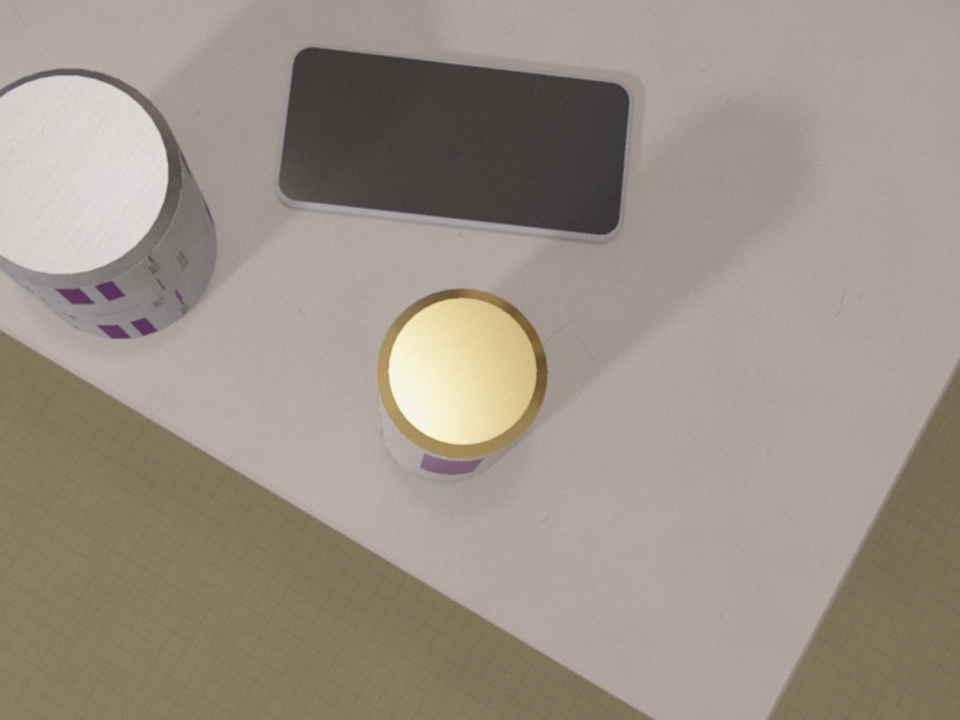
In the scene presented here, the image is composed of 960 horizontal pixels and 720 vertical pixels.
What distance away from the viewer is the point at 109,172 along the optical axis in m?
0.473

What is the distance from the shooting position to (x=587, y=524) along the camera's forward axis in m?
0.576

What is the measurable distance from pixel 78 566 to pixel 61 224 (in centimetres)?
77.2

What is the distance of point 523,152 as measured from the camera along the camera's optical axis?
588 millimetres

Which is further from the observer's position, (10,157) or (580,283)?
(580,283)

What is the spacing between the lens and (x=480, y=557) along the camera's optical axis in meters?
0.572

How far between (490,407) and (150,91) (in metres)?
0.234

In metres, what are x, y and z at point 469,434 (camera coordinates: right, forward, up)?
(-0.003, 0.444, -0.023)

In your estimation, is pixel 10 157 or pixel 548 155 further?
pixel 548 155

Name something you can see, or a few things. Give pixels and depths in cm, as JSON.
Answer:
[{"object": "can", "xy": [99, 205], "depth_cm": 47.1}]

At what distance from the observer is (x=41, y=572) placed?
1184 mm

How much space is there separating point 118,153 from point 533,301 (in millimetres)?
185

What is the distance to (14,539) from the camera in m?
1.186

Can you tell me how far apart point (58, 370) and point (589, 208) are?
739mm

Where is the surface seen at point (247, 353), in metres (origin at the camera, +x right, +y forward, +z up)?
(-0.092, 0.577, 0.003)

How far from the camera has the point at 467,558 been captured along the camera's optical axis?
22.49 inches

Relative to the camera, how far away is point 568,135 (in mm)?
590
